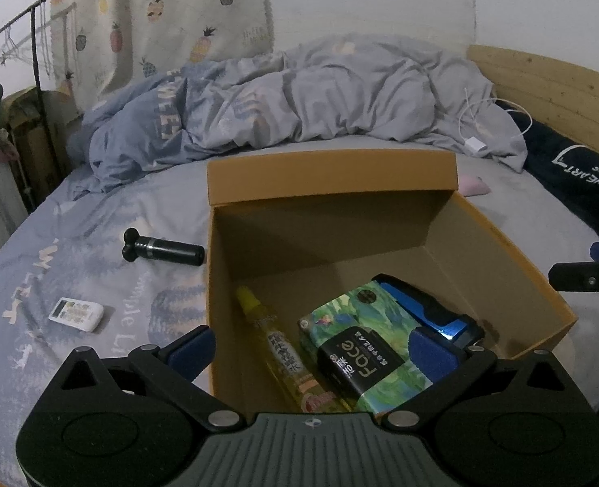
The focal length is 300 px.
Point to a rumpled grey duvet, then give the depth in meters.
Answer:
[306,99], 0.838 meters

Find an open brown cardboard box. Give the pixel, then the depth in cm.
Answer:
[509,245], 24.6 cm

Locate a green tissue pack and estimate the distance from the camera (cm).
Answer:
[367, 346], 23.5 cm

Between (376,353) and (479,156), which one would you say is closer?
(376,353)

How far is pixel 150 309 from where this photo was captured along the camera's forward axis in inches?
13.50

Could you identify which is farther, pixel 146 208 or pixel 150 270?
pixel 146 208

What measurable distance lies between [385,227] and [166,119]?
0.725 meters

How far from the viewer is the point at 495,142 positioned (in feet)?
2.415

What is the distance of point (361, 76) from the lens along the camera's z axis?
2.781 ft

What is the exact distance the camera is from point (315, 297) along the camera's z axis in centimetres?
34.9

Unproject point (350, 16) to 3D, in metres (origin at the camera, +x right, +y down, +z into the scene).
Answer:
(0.204, -0.998, 1.038)

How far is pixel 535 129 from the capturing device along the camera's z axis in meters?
0.688

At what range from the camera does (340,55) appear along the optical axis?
0.905 m

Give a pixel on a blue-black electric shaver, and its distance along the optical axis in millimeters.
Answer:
(428,310), 276 millimeters

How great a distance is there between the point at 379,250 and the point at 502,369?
331 millimetres

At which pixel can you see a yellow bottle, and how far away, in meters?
[274,346], 0.264 meters

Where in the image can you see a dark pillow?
[582,180]

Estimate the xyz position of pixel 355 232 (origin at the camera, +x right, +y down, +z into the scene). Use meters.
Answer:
(0.069, -0.014, 0.373)

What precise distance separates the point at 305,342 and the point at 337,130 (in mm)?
734

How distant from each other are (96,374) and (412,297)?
28.7 cm

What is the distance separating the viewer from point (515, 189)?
57.5cm

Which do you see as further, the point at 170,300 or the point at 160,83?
the point at 160,83

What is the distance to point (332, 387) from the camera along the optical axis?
0.768 feet
